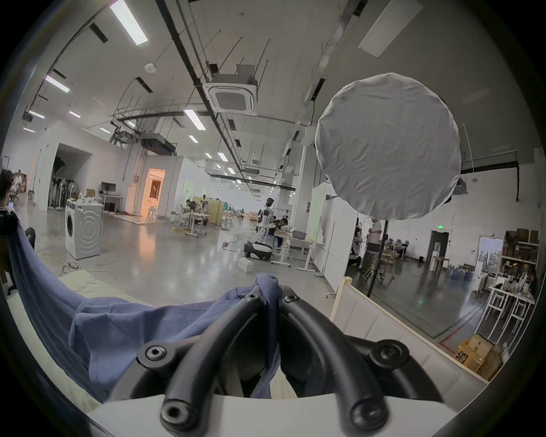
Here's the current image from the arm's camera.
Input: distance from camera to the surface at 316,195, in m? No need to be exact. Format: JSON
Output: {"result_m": 4.23}
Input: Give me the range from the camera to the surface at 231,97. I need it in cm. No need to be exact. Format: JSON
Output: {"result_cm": 249}
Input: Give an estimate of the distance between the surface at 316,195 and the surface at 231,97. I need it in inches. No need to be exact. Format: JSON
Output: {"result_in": 123}
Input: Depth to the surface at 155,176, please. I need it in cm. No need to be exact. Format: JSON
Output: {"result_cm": 599}
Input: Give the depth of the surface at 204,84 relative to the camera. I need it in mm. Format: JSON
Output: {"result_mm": 2085}
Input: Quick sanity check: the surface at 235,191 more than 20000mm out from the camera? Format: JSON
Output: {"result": false}
